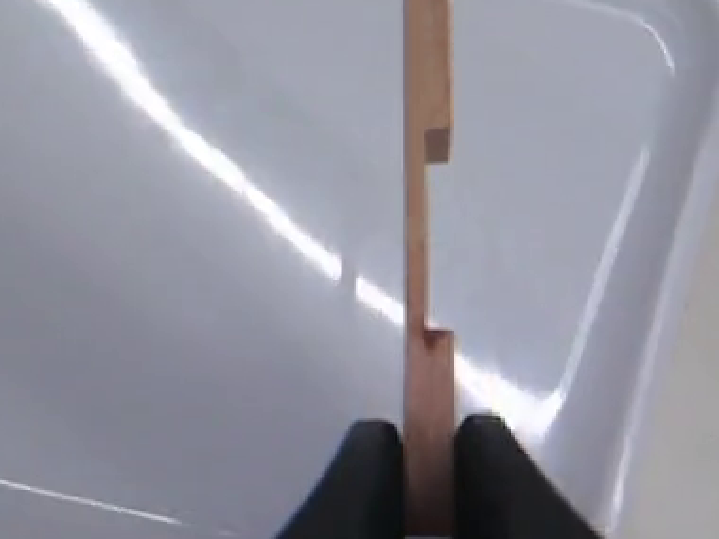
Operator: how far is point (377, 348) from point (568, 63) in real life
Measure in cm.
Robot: 9.1cm
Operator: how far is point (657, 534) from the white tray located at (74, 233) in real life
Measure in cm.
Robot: 16.8cm
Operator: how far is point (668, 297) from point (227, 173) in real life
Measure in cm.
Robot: 11.9cm
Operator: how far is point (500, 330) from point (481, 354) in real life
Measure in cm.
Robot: 0.8cm
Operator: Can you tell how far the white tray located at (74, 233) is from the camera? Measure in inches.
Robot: 9.3in
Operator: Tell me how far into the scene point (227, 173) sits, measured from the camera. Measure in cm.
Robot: 23.9cm
